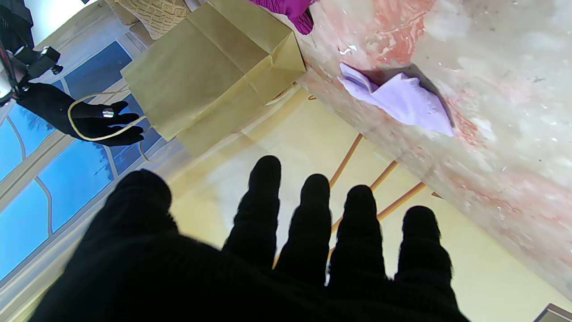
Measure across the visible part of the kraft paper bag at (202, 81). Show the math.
Real size ≈ 27.3 cm
Edges: (151, 124), (276, 19)
Size in the image = √((276 - 151)² + (124 - 19)²) = 163 px
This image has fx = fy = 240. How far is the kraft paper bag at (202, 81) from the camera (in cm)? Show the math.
Depth = focal length × real size / size in the image = 240 × 27.3 / 163 = 40.2 cm
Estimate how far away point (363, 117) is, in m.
0.446
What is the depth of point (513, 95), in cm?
17.1
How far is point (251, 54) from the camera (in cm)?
40.6
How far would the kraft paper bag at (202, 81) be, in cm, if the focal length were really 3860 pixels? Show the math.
Depth = focal length × real size / size in the image = 3860 × 27.3 / 163 = 646.5 cm
